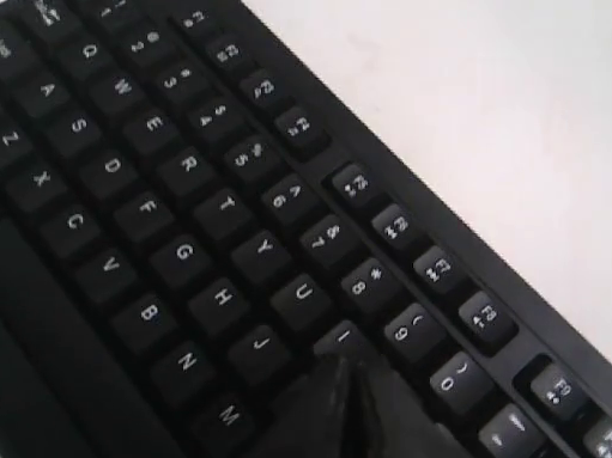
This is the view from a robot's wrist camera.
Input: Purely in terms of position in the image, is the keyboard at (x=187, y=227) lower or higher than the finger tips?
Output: higher
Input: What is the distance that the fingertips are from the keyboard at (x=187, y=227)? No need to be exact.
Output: 9 cm
